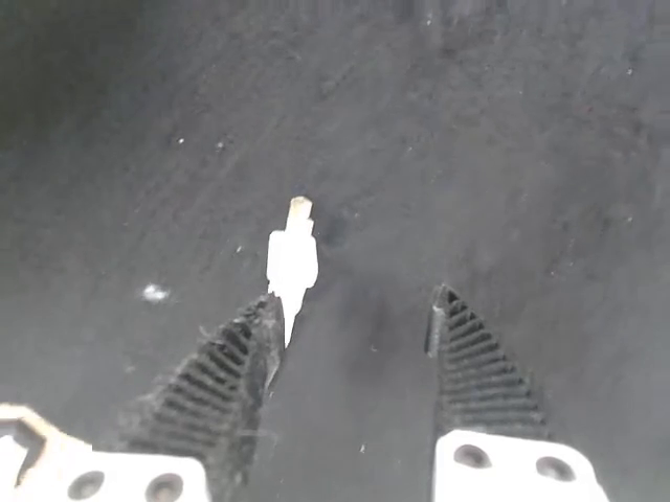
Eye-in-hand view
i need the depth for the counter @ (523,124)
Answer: 15 cm.
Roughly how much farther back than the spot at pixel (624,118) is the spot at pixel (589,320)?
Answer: 3 cm.
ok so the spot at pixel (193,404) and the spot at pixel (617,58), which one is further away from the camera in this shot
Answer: The spot at pixel (617,58).
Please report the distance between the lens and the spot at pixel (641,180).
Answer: 16 cm.
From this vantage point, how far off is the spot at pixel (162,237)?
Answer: 15 cm.
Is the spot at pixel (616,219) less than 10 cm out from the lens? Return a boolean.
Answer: False
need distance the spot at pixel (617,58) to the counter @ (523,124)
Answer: 3 cm.
